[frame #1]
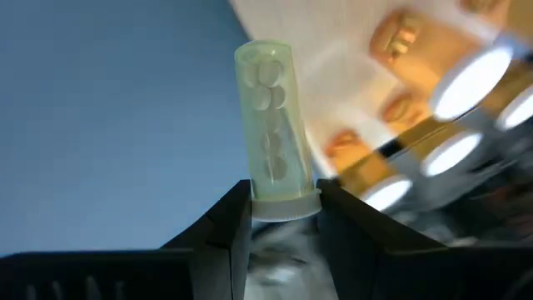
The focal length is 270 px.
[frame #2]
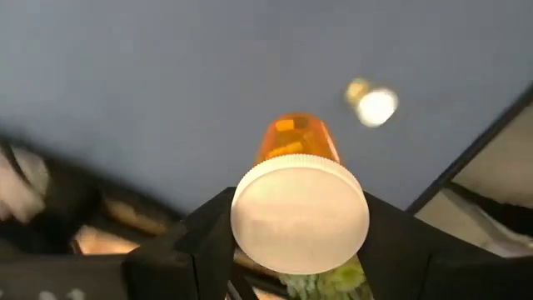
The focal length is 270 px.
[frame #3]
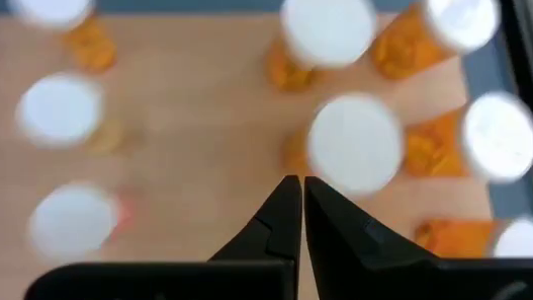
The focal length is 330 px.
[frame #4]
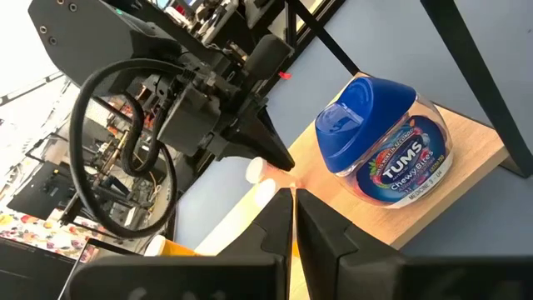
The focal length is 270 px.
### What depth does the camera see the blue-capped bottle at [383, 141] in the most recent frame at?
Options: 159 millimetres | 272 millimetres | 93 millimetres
159 millimetres

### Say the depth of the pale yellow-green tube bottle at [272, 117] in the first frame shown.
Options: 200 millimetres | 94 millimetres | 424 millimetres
94 millimetres

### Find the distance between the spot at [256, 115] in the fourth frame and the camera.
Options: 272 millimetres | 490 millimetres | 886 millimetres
272 millimetres

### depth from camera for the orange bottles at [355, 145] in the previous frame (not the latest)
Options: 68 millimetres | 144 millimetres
144 millimetres

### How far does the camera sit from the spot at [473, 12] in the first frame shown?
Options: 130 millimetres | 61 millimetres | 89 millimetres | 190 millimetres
190 millimetres

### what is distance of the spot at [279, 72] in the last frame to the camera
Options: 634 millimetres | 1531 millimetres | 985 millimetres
634 millimetres

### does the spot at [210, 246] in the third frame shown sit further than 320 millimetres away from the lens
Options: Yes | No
No

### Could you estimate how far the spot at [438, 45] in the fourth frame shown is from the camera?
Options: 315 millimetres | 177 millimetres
315 millimetres

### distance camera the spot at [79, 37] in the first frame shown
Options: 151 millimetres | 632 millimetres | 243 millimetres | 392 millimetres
151 millimetres

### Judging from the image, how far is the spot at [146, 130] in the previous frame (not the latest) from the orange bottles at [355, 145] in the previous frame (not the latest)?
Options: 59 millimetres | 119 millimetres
119 millimetres

